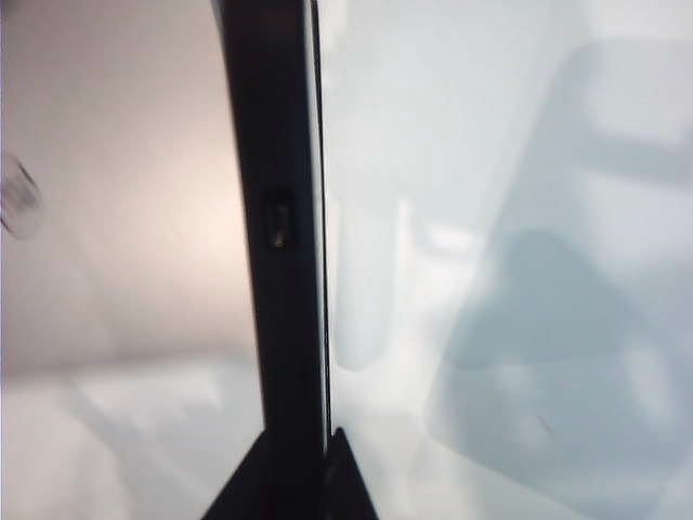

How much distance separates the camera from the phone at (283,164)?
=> roughly 2.5in
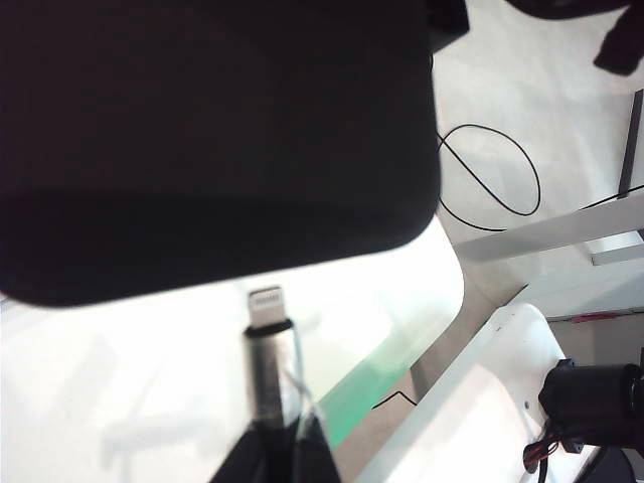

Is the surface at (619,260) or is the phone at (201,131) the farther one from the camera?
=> the surface at (619,260)
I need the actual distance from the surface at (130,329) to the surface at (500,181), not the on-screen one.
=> roughly 67.6in
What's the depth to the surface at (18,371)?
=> roughly 9.0in
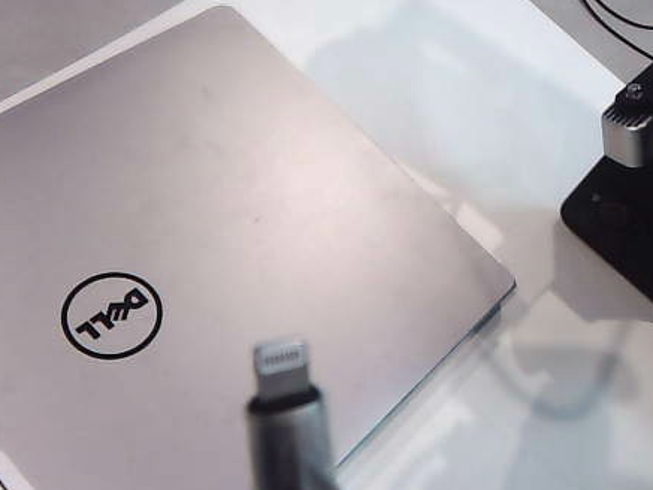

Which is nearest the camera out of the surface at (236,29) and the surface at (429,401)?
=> the surface at (429,401)
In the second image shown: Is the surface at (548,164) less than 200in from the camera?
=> yes
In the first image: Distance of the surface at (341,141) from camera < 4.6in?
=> no
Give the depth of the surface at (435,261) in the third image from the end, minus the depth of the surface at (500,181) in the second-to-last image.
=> -61.5in
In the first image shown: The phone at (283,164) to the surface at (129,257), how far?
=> roughly 8.6in
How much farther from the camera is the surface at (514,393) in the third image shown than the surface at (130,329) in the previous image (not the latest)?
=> 2.8in
